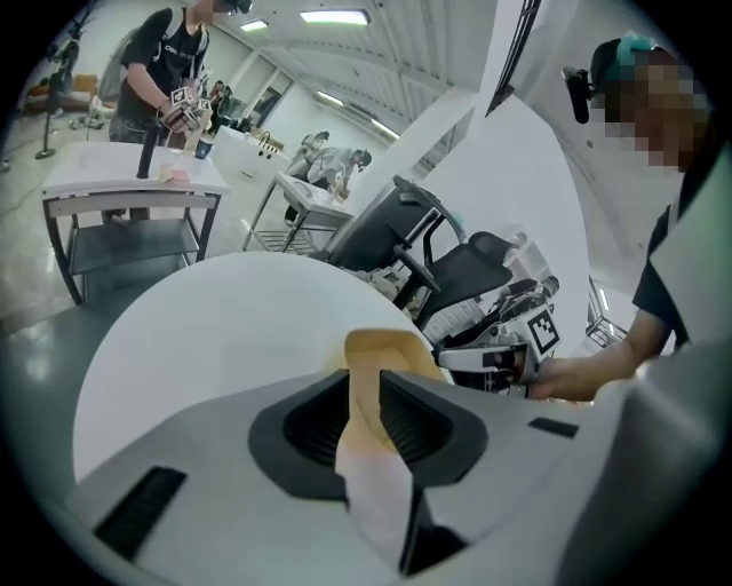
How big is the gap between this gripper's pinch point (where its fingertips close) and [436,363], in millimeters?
151

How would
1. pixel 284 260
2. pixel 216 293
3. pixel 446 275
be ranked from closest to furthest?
pixel 216 293
pixel 284 260
pixel 446 275

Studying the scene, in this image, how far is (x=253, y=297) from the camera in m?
0.165

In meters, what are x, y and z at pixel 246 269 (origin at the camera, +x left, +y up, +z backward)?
(0.141, 0.024, -0.178)

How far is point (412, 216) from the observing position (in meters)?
1.110

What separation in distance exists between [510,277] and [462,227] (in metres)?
0.709

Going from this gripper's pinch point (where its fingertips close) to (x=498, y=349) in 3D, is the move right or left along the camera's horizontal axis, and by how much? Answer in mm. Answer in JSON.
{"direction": "right", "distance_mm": 161}

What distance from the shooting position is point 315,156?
1925 millimetres

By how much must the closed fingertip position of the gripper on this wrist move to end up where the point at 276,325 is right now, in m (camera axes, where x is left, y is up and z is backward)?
(0.102, 0.016, -0.055)

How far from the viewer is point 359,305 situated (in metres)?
0.301

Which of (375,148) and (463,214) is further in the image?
(375,148)

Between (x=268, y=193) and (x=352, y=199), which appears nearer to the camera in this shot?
(x=268, y=193)

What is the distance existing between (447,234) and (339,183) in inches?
65.41

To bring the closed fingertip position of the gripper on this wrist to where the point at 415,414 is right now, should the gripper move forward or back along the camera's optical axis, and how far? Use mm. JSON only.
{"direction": "back", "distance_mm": 38}

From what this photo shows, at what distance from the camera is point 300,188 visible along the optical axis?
1.228 metres

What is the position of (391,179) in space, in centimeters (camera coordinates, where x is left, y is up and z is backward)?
(-23.9, 106.2, -148.4)

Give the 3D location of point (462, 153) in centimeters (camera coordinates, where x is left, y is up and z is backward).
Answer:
(-133.6, 189.6, -185.6)

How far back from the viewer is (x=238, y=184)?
2.094m

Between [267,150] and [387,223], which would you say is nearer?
[387,223]

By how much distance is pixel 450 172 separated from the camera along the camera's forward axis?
1.976 m

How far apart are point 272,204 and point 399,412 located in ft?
10.045

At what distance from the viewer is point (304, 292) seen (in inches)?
8.83

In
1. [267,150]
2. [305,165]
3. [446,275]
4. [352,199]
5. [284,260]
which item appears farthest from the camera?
[267,150]

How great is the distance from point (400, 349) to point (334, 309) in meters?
0.112

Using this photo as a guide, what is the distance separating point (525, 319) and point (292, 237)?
1333 millimetres

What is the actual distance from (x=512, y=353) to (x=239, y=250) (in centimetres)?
186.2

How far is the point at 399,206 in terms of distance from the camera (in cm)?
110.7
